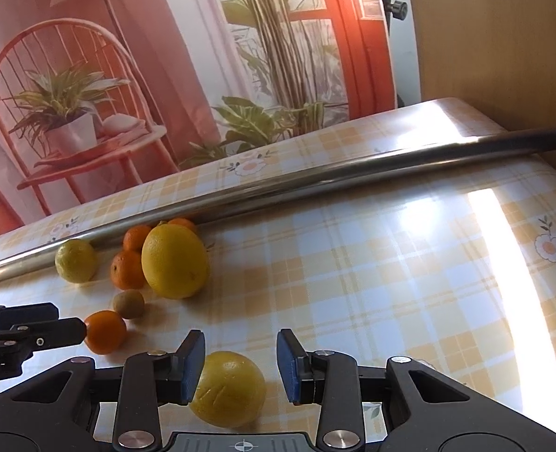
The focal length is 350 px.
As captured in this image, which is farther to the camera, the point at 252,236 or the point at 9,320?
the point at 252,236

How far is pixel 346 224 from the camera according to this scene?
302 millimetres

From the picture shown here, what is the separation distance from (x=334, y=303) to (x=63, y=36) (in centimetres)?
71.3

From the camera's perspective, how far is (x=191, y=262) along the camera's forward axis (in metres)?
0.257

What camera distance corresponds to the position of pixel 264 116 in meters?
0.708

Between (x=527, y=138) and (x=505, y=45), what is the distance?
0.169 m

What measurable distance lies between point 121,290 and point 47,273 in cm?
14.0

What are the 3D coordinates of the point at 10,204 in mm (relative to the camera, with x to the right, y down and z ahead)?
(-761, -81, 790)

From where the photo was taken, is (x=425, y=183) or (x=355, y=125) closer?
(x=425, y=183)

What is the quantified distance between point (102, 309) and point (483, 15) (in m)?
0.590

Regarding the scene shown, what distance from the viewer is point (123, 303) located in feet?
0.872

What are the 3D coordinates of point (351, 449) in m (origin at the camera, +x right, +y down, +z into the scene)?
(0.015, 0.040, 0.054)

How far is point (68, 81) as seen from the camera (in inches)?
23.94

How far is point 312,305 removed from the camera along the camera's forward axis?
0.249 m

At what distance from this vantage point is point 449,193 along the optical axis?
0.301m

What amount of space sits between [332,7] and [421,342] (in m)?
0.594

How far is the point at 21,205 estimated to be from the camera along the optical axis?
801 mm

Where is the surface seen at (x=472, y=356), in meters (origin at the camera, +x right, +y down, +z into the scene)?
(0.127, 0.079, 0.188)

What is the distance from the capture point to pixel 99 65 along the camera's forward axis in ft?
1.966

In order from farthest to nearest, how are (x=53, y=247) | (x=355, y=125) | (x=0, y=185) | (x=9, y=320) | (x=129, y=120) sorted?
(x=0, y=185) > (x=129, y=120) > (x=355, y=125) > (x=53, y=247) > (x=9, y=320)

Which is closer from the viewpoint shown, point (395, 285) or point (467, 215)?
point (395, 285)

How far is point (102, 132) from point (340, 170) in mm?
609

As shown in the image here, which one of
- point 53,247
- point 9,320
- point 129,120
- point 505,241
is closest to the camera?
point 9,320
